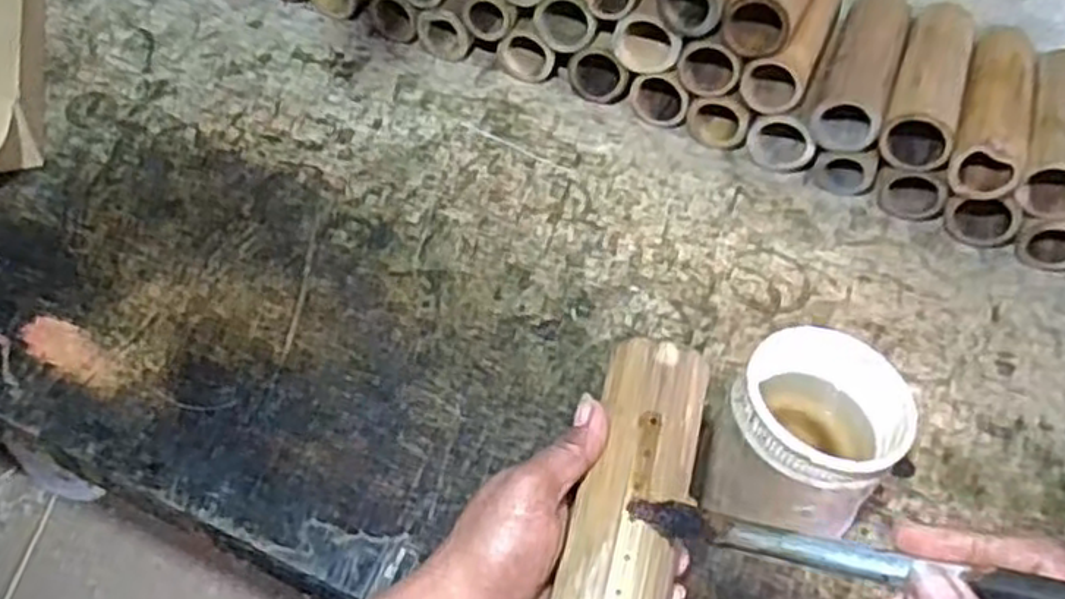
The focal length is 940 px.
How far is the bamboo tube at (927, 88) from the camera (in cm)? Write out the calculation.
Endpoints: (950, 4), (909, 172)
Physical size ≈ 14.9 cm
Size in pixels = √((950 − 909)² + (172 − 4)²) = 173 px
Distance from the camera = focal length × physical size / size in pixels = 940 × 14.9 / 173 = 81.0 cm
